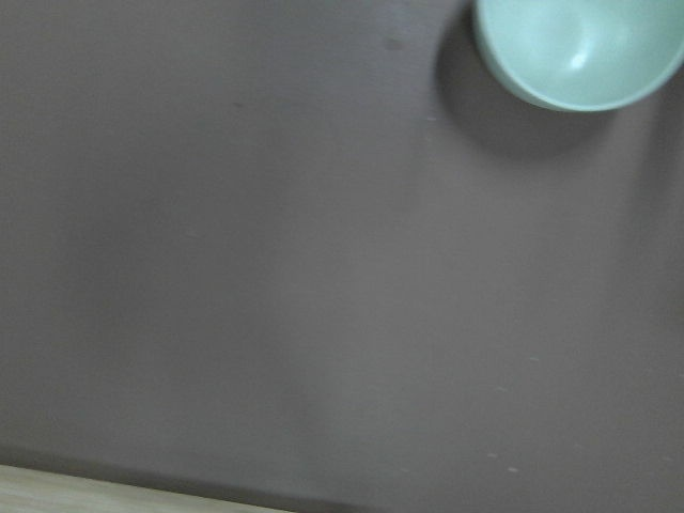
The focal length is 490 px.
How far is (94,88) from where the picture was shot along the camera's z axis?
331mm

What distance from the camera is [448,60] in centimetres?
34.2

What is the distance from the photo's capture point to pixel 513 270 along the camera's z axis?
35.3cm

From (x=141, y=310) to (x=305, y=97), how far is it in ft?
0.607

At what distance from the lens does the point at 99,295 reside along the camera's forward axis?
340 millimetres

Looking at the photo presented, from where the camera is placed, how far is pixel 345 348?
35.0cm

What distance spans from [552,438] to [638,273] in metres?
0.136

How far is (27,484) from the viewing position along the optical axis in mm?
328

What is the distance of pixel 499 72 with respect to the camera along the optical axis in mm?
315

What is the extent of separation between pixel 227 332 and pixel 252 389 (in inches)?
1.74

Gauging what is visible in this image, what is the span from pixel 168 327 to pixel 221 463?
10.4 centimetres

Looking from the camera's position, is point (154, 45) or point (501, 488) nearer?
point (154, 45)

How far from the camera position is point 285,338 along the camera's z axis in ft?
1.142

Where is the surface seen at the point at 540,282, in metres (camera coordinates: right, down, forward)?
(0.141, 0.020, 0.355)

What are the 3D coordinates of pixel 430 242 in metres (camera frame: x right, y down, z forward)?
(0.061, -0.009, 0.349)

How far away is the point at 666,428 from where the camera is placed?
366mm

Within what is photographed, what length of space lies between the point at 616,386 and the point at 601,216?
0.125 metres

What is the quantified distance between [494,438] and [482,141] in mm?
214

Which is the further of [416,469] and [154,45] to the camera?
[416,469]

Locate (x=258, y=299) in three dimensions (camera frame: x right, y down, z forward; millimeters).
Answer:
(-60, 31, 345)
